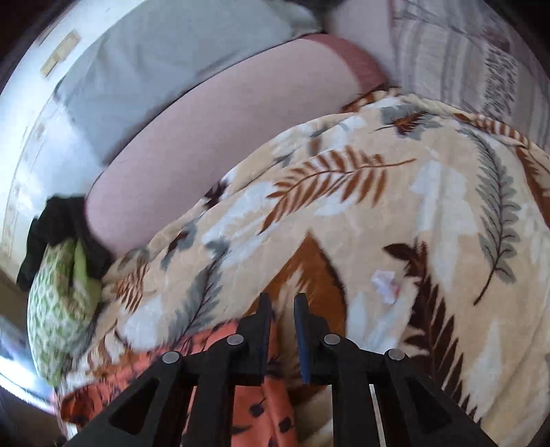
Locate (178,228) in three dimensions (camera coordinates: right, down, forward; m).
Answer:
(-0.179, -0.025, 0.345)

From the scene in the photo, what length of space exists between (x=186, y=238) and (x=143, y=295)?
127 mm

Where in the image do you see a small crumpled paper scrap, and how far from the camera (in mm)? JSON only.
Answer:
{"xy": [385, 284], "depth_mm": 155}

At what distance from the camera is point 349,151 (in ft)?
0.851

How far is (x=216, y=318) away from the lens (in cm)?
21.0

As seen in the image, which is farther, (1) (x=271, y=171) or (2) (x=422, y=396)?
(1) (x=271, y=171)

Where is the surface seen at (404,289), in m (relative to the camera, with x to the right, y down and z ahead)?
(0.097, 0.036, 0.140)

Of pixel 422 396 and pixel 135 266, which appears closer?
pixel 422 396

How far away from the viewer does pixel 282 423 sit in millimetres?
98

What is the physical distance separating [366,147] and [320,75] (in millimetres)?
177

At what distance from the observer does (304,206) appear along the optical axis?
0.241 metres

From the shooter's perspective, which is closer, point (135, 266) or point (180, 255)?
point (180, 255)

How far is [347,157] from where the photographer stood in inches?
10.00

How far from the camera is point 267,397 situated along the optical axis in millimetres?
113

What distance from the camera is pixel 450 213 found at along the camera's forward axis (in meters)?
0.151

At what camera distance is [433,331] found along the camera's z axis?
116mm

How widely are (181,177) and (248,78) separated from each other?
21.5 cm

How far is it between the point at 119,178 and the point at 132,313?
0.254 meters

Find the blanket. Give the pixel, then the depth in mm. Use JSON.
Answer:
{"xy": [395, 213], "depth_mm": 181}
